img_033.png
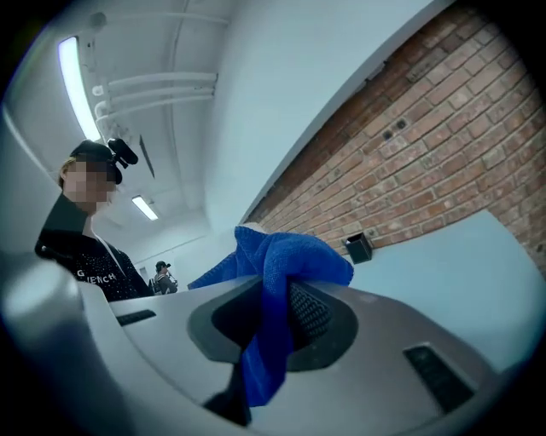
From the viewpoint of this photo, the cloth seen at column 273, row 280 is 0.1 meters away.
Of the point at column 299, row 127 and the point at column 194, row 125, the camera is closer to the point at column 299, row 127.
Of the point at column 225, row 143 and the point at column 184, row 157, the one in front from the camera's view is the point at column 225, row 143.
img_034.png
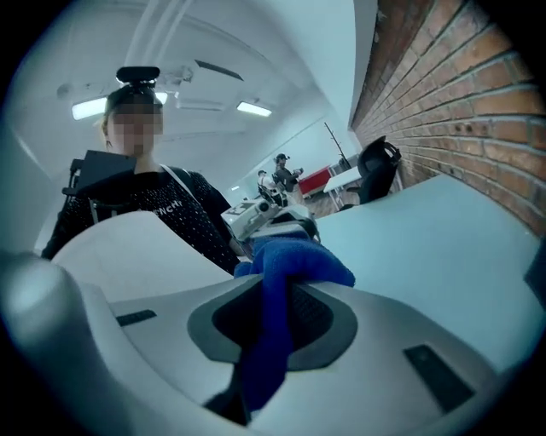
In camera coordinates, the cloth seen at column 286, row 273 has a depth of 0.1 meters.
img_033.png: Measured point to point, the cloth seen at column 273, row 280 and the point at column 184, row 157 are 2.9 meters apart.
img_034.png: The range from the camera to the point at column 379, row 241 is 0.4 meters.
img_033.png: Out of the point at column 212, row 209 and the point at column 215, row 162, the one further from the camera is the point at column 212, row 209.
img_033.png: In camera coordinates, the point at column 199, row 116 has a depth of 1.5 meters.
